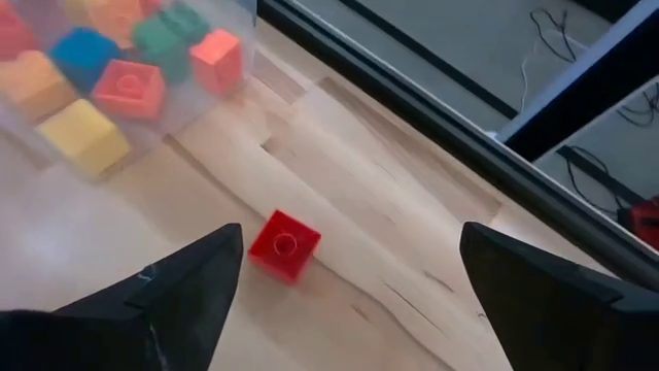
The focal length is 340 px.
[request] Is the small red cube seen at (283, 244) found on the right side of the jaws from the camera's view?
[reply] no
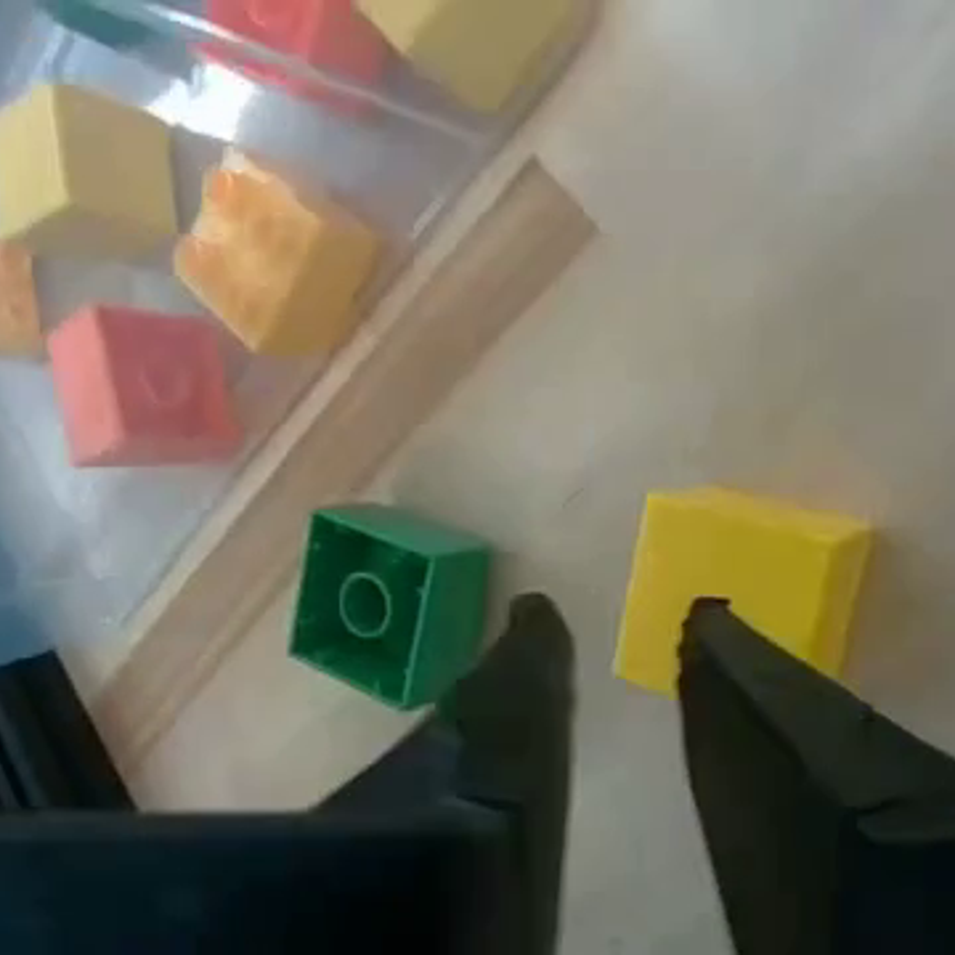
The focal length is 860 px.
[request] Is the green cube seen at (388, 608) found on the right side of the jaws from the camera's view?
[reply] no
